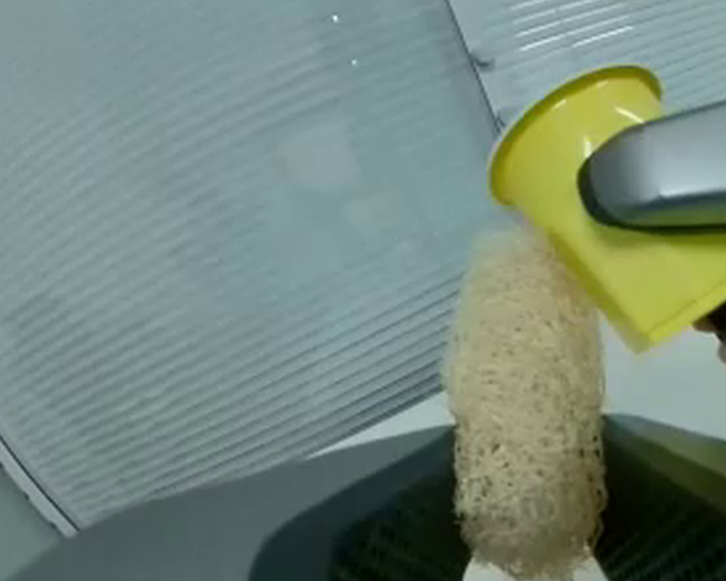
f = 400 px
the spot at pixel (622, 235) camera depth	8.3 cm
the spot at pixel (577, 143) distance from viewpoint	9.0 cm
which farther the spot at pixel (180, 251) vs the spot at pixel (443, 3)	the spot at pixel (180, 251)
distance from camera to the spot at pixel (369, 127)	52.0 cm
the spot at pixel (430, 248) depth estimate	57.2 cm
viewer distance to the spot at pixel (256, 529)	6.9 cm
